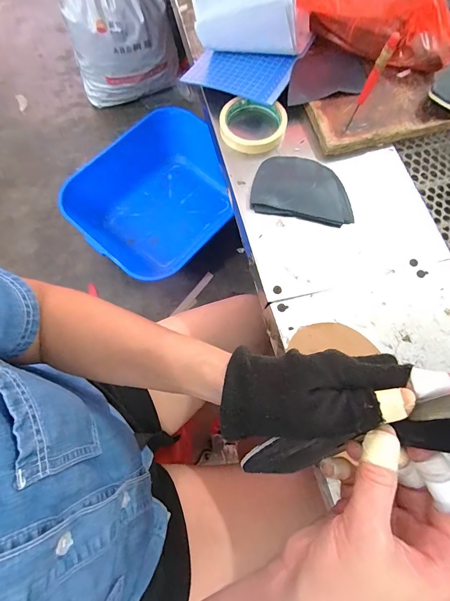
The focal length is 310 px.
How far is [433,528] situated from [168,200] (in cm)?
125.5

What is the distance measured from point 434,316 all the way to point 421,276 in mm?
50

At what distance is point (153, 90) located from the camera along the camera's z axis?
4.516 feet

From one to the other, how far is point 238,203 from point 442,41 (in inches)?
13.83

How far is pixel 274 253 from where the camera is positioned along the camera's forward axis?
39.2 cm

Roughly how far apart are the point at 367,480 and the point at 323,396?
0.156 feet

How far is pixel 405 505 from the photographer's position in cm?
19.7

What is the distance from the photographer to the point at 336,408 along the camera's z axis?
185 millimetres

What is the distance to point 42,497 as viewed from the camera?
17.7 centimetres

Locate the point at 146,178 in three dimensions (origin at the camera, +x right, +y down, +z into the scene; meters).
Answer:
(-0.308, -0.482, 1.233)

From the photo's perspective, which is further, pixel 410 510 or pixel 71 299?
pixel 71 299

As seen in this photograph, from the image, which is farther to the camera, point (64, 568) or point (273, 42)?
point (273, 42)

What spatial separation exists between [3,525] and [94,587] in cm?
7.5

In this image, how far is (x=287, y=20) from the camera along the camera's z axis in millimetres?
407

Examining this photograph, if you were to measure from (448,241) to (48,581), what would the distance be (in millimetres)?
507

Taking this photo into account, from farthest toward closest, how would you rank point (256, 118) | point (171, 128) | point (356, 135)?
point (171, 128) → point (256, 118) → point (356, 135)

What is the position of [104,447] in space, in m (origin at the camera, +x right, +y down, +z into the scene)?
(-0.102, 0.124, 0.264)

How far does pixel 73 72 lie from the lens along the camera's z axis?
4.896ft

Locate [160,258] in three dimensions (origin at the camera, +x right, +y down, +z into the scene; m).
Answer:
(-0.246, -0.161, 1.202)

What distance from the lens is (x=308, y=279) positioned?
14.92 inches

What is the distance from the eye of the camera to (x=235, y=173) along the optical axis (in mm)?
426

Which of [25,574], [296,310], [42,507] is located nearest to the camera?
[25,574]

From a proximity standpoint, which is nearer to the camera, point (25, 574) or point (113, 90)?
point (25, 574)
